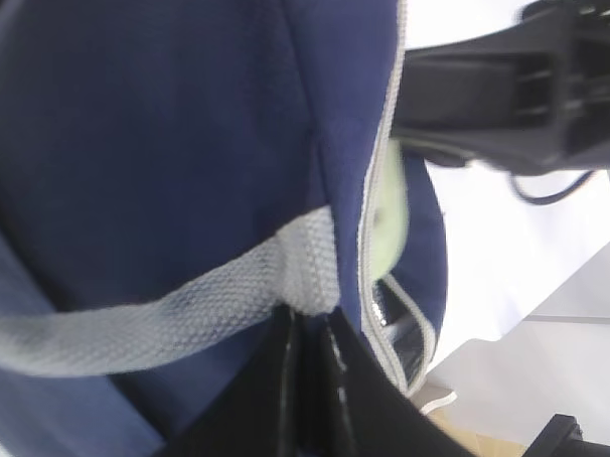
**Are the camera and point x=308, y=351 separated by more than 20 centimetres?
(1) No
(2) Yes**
1

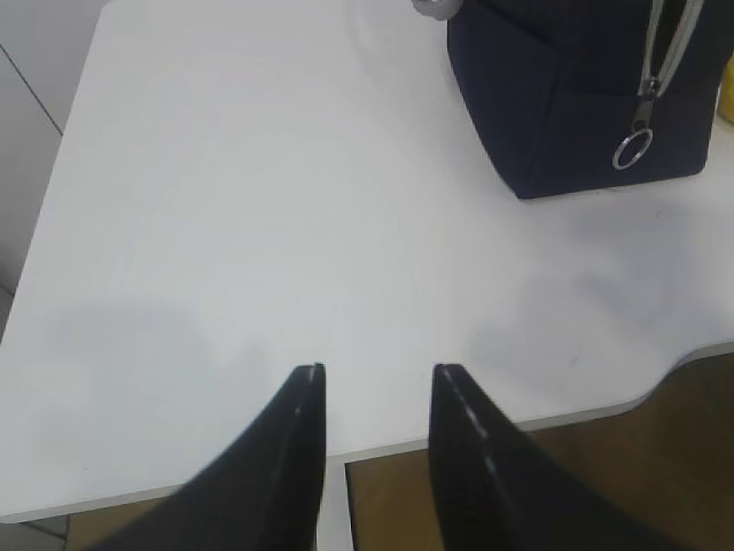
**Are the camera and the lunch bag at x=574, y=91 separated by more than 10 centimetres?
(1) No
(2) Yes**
2

